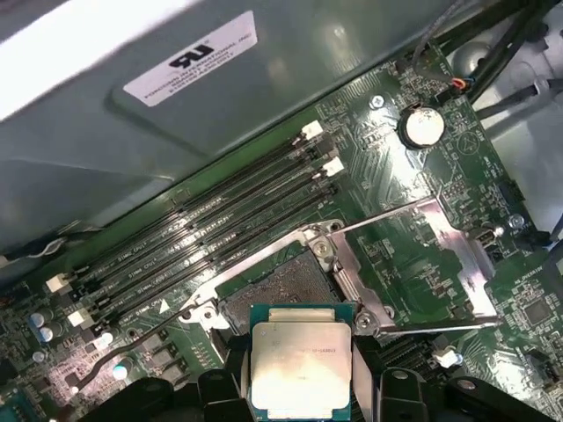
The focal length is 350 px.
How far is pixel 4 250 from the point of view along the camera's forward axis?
0.468 ft

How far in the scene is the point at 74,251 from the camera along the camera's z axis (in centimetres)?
18.9

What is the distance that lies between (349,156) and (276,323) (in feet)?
0.318

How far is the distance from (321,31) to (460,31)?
0.474 feet

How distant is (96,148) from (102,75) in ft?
0.114

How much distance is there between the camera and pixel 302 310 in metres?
0.151

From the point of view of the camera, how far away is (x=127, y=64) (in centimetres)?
6.2

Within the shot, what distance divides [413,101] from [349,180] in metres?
0.055

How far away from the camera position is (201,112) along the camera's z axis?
110 millimetres

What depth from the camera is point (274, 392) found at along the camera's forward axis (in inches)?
5.71

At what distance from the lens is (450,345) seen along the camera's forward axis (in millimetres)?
197

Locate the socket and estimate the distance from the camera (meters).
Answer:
(280, 287), 0.189 meters

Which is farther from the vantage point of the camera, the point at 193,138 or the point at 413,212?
the point at 413,212

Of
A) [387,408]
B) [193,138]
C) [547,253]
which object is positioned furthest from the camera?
[547,253]

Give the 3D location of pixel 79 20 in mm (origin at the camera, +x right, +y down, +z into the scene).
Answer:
(-23, -22, 38)

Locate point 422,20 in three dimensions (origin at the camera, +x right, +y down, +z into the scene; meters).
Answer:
(0.065, -0.090, 0.159)

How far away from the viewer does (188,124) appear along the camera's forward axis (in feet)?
0.374

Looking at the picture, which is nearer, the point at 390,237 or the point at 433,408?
the point at 433,408
